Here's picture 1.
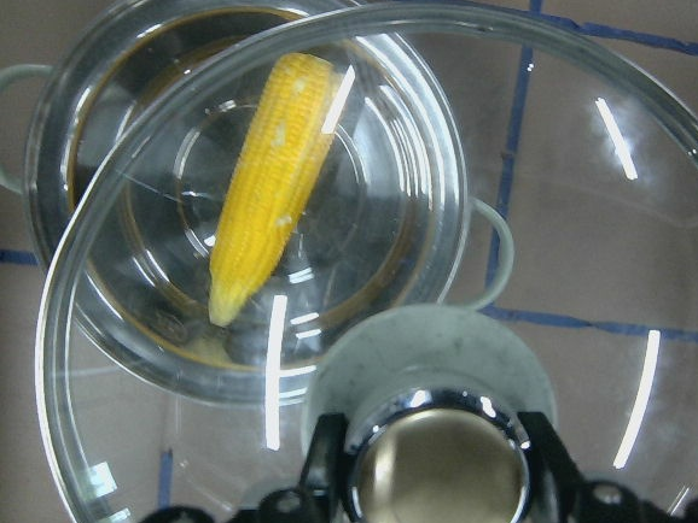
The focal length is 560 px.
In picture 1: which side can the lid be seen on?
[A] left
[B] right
[B] right
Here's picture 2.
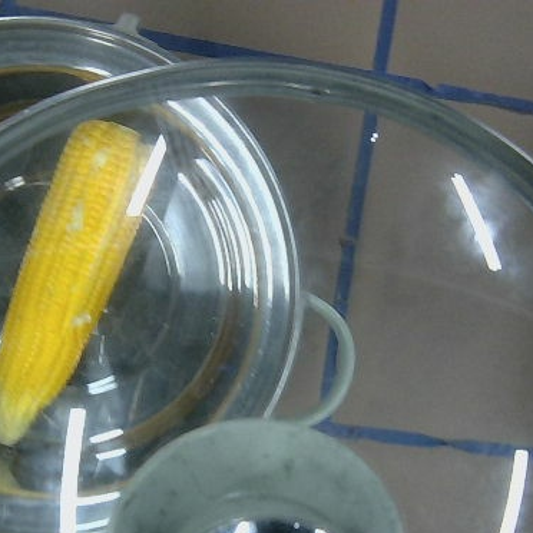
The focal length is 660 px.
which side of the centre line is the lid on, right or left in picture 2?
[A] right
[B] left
[A] right
